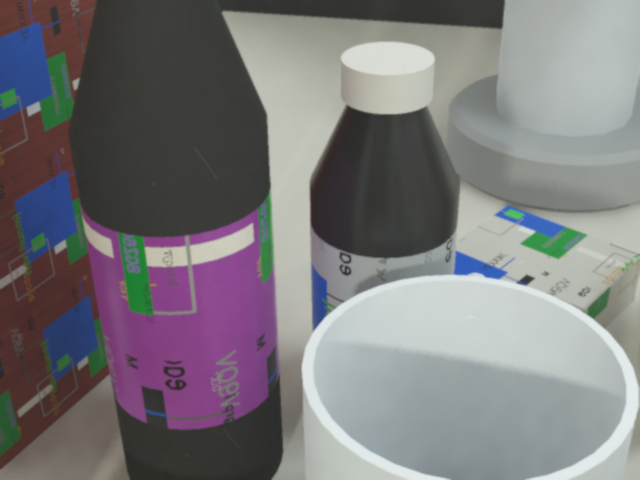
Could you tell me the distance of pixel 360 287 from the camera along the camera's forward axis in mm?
309

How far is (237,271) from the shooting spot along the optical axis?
278 mm

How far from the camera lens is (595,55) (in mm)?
478

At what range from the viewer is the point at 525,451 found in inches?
12.11

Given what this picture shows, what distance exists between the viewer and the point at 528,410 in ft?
0.980

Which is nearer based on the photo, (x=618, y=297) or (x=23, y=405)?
(x=23, y=405)

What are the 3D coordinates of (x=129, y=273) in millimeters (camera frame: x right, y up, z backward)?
(-57, -10, -272)

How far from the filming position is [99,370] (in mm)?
381

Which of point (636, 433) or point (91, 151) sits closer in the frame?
point (91, 151)

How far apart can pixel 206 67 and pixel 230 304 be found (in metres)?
0.075

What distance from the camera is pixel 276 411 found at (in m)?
0.327

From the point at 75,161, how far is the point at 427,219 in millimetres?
112

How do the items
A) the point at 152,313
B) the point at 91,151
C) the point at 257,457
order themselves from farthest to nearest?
1. the point at 257,457
2. the point at 152,313
3. the point at 91,151

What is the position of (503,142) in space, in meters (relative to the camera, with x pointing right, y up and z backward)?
(0.100, 0.053, -0.497)

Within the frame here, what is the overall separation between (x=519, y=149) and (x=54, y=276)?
263 mm

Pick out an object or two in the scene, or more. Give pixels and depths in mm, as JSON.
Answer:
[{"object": "mug", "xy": [465, 386], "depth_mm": 306}]

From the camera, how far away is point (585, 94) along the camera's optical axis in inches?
19.26

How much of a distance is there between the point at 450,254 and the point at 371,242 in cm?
3.3
